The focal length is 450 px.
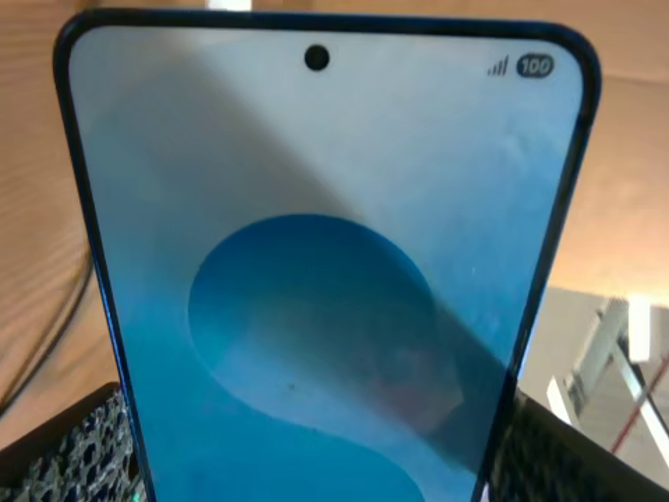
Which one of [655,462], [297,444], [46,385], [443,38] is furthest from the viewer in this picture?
[655,462]

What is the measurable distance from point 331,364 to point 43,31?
0.879 ft

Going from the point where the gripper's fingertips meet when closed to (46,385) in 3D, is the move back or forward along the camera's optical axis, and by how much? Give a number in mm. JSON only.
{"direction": "forward", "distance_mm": 203}

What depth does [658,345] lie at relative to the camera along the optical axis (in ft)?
9.354

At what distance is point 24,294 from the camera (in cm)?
26.4

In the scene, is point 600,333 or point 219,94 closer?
point 219,94

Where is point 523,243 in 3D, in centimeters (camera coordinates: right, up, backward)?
(3.1, 0.1, -7.6)

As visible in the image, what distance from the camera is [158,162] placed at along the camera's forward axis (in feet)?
0.235

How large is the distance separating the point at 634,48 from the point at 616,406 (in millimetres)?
2667

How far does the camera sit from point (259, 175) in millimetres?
73

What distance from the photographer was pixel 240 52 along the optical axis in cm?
6.6

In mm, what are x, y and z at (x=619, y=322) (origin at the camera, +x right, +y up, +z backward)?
(1823, -460, -2938)

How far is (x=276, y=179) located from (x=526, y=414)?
0.061 metres

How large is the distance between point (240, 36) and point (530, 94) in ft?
0.141

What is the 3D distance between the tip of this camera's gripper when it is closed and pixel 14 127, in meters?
0.243

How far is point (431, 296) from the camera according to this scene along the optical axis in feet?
0.263

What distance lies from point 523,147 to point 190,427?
3.21 inches

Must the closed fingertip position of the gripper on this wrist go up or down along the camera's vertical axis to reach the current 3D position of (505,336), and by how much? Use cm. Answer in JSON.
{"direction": "up", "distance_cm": 1.8}

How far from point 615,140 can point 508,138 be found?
2.853 feet

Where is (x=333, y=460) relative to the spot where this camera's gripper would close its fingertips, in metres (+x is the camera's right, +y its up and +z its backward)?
(0.004, -0.011, -0.001)

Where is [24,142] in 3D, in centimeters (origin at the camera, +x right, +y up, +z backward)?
(-17.3, 6.0, -24.5)

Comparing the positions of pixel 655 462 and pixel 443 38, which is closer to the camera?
pixel 443 38

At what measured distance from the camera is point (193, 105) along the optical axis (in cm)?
6.8

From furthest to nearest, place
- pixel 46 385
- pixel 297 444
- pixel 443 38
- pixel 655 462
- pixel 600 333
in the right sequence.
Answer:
1. pixel 600 333
2. pixel 655 462
3. pixel 46 385
4. pixel 297 444
5. pixel 443 38

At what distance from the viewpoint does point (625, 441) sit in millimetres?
2652

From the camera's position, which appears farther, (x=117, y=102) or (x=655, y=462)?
(x=655, y=462)

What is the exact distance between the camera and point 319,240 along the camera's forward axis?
77mm
